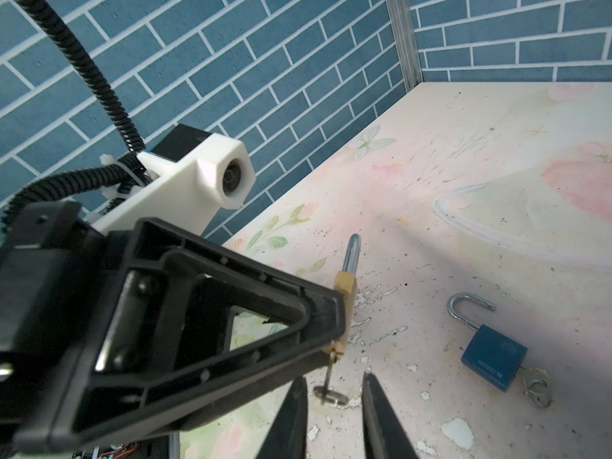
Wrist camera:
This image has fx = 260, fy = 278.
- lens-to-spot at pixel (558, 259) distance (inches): 8.7
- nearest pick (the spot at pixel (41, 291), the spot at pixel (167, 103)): spot at pixel (41, 291)
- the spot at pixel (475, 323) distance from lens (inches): 8.8
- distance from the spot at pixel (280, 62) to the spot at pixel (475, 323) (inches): 21.6
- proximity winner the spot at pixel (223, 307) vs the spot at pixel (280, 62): spot at pixel (223, 307)
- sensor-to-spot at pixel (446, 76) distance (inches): 23.3
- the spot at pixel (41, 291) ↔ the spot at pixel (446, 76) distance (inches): 29.3
